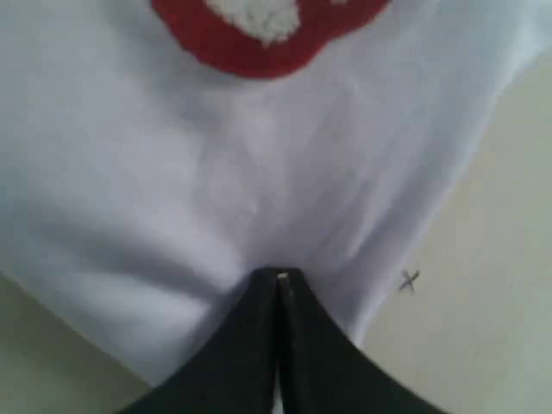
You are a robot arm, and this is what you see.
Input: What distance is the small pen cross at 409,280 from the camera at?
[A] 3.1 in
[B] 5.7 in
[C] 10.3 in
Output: B
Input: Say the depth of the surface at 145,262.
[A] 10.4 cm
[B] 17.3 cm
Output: A
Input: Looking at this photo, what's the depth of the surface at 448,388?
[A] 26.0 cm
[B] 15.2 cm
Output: B
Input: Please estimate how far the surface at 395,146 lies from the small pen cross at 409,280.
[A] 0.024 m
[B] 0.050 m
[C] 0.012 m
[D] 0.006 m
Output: B
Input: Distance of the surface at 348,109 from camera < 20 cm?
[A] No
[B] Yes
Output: B
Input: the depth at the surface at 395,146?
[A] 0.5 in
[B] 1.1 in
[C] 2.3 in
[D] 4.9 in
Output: D
